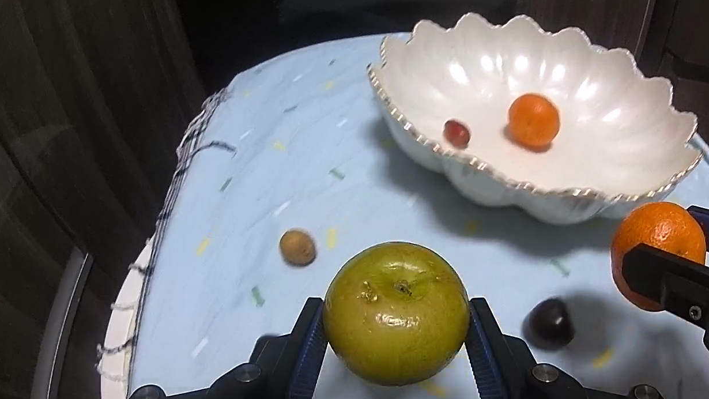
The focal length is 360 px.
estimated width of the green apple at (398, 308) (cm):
4.4
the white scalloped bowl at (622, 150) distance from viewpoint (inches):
10.7
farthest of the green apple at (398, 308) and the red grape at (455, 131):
red grape
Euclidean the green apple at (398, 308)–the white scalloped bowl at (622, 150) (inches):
11.1
